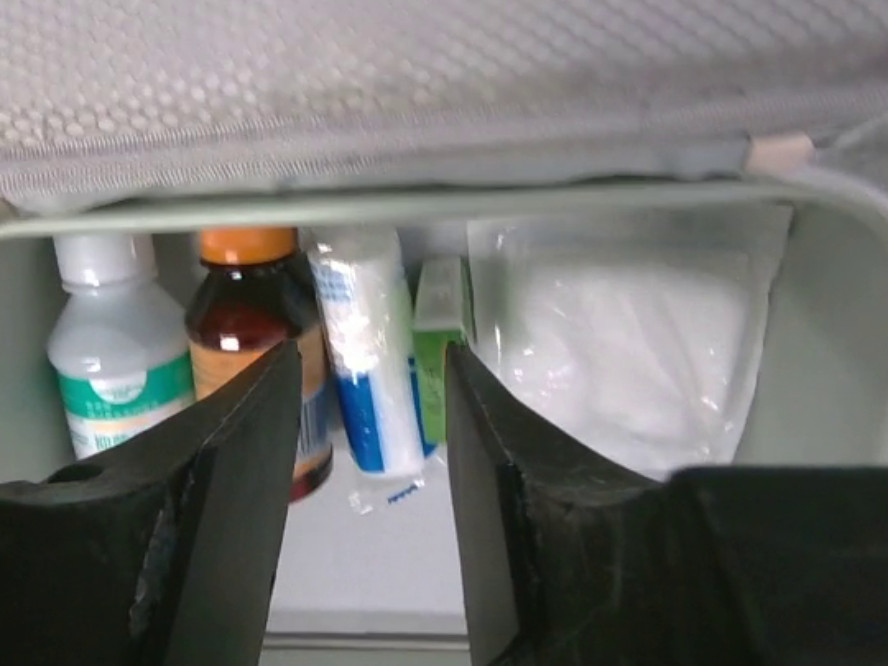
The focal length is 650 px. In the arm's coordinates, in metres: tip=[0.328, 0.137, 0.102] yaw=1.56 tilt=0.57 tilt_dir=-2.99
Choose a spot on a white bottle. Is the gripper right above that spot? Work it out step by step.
White bottle: at (120, 360)
Spot straight below the gripper: (395, 288)
Gap right in the image ~ -0.084 m
Gap up in the image ~ -0.022 m
Image right, in the arm's axes = (cos(yaw), sin(yaw)) = (cos(1.56), sin(1.56)) = (0.011, 1.000)
Image up, in the arm's axes = (-sin(yaw), cos(yaw)) = (-1.000, 0.011)
Move = gap right * image right + gap up * image up = -0.084 * (0.011, 1.000) + (-0.022) * (-1.000, 0.011) = (0.021, -0.084) m
Goal = tip + move = (0.328, 0.137) + (0.021, -0.084) = (0.349, 0.053) m
Distance to move = sqrt(0.021**2 + (-0.084)**2) = 0.087 m
Lined up (within 0.02 m)? 0.087 >= 0.02, so no
